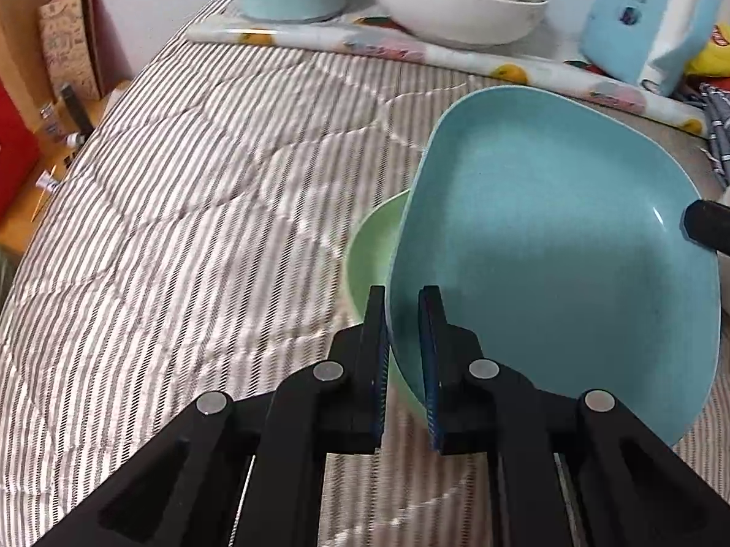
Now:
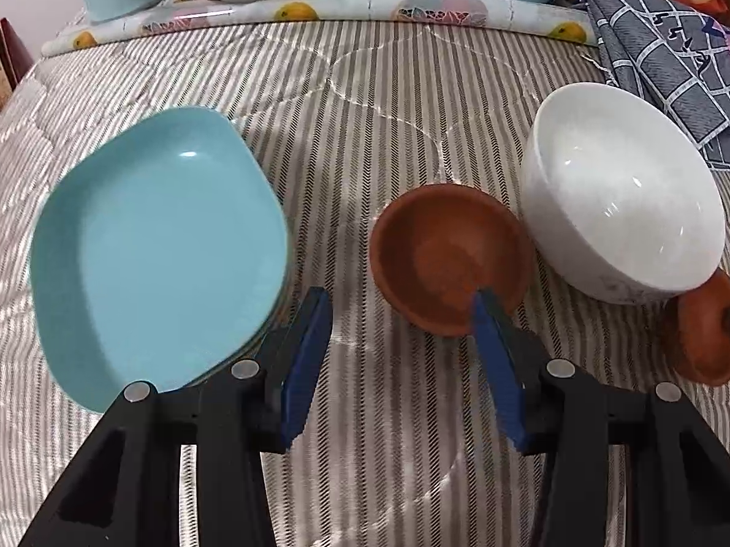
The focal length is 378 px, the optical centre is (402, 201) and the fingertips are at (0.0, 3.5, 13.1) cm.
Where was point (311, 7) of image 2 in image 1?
[524, 72]
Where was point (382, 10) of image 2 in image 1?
[576, 89]
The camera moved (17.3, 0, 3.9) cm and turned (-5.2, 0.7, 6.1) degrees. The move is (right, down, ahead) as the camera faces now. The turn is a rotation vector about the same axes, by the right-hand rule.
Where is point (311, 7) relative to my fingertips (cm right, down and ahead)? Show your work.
In image 1: (524, 72)
Lens distortion: too large to triangulate
Depth by eye ≈ 28.0 cm
Right of the camera ≈ -7.7 cm
Down from the camera ≈ -16.4 cm
Offset = (right, down, depth) − fingertips = (-7.7, -16.4, 28.0) − (0.0, 3.5, 13.1) = (-7.7, -19.9, 14.9) cm
Between the fingers? no
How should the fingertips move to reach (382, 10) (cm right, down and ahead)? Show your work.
In image 1: (576, 89)
Lens distortion: too large to triangulate
Depth by eye ≈ 28.6 cm
Right of the camera ≈ -1.7 cm
Down from the camera ≈ -16.0 cm
Offset = (right, down, depth) − fingertips = (-1.7, -16.0, 28.6) − (0.0, 3.5, 13.1) = (-1.7, -19.5, 15.5) cm
Between the fingers? no
